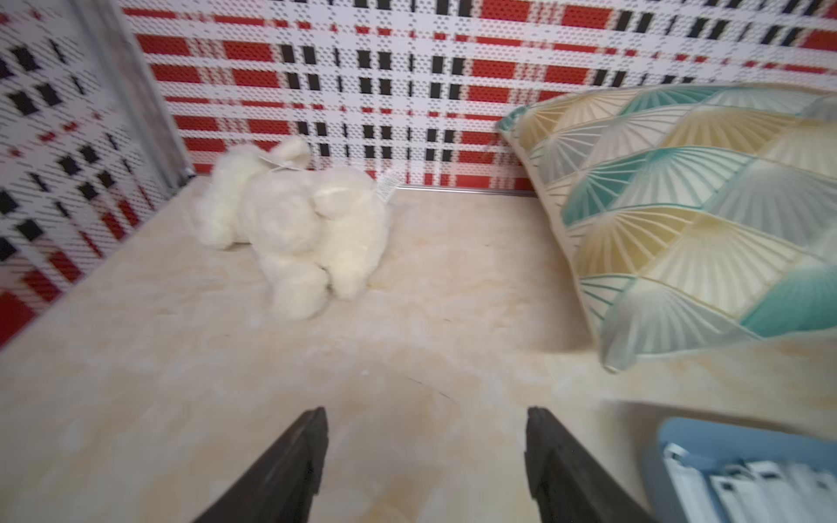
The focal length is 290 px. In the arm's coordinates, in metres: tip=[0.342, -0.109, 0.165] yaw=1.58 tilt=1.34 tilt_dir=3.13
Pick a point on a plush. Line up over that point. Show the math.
Plush: pixel (312, 219)
Where the gripper would land: below the image
Error right in the image ≈ -0.094 m
Error up in the image ≈ 0.181 m
Image right, in the arm's axes = (cos(yaw), sin(yaw)) = (cos(1.58), sin(1.58)) = (-0.009, 1.000)
Image up, in the arm's axes = (-sin(yaw), cos(yaw)) = (-1.000, -0.009)
Move = error right · image right + error up · image up = -0.094 · (-0.009, 1.000) + 0.181 · (-1.000, -0.009) = (-0.180, -0.096) m
Target = tip + move = (0.342, -0.109) + (-0.180, -0.096) = (0.162, -0.205) m
Length of the move = √((-0.180)² + (-0.096)²) = 0.204 m
Lined up before the move (within 0.02 m)? 0.204 ≥ 0.02, so no
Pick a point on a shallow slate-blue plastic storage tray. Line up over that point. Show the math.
Shallow slate-blue plastic storage tray: pixel (719, 443)
Where the gripper would land: below the image
Error right in the image ≈ 0.241 m
Error up in the image ≈ 0.048 m
Image right, in the arm's axes = (cos(yaw), sin(yaw)) = (cos(1.58), sin(1.58)) = (-0.009, 1.000)
Image up, in the arm's axes = (-sin(yaw), cos(yaw)) = (-1.000, -0.009)
Move = error right · image right + error up · image up = 0.241 · (-0.009, 1.000) + 0.048 · (-1.000, -0.009) = (-0.050, 0.241) m
Target = tip + move = (0.342, -0.109) + (-0.050, 0.241) = (0.292, 0.132) m
Length of the move = √((-0.050)² + 0.241²) = 0.246 m
Lined up before the move (within 0.02 m)? 0.246 ≥ 0.02, so no
